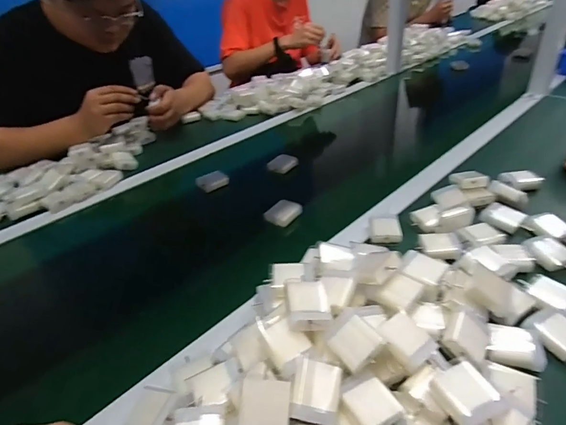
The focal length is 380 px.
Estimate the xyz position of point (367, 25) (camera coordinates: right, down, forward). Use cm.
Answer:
(46.0, -102.0, 207.3)

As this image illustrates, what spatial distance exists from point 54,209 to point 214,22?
1082mm

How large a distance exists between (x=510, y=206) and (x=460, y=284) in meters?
0.23

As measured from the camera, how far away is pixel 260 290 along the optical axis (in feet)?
1.45

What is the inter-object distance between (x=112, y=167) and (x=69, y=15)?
0.35 metres

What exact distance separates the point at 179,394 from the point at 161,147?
65.0 centimetres

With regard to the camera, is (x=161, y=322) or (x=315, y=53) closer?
(x=161, y=322)

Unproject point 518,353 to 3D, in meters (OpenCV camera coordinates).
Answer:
(0.231, 0.138, 0.372)

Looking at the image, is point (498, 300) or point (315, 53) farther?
point (315, 53)

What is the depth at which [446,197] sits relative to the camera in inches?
23.44

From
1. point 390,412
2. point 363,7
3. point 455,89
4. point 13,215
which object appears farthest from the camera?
point 455,89

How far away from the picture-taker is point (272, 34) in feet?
5.10

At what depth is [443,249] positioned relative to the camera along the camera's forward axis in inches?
19.85

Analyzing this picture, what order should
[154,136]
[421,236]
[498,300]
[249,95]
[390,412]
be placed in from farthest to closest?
[249,95] > [154,136] > [421,236] > [498,300] > [390,412]

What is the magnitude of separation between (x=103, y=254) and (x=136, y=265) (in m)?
0.06

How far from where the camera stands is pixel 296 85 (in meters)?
1.11

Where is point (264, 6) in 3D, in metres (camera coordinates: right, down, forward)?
(-0.072, -0.807, 1.491)

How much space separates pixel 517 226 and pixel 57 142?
38.43 inches

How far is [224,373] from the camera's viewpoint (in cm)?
35.0

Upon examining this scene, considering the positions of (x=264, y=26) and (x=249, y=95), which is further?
(x=264, y=26)

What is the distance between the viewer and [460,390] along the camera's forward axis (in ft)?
1.04

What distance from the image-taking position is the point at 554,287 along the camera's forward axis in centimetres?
44.1

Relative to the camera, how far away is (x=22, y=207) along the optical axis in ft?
2.22
